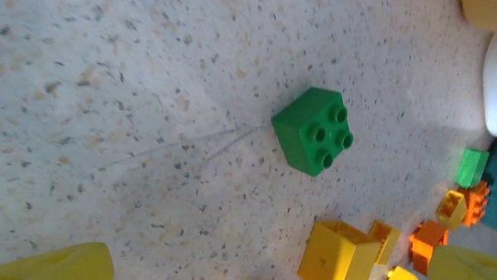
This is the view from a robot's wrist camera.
Does hugging the right side of the frame give less or more clearance from the boxy yellow brick at <339, 263> than hugging the left side?
less
If objects in the photo were listed from top to bottom, which of the boxy yellow brick at <339, 263> or the green brick at <314, 130> would come earlier?
the green brick
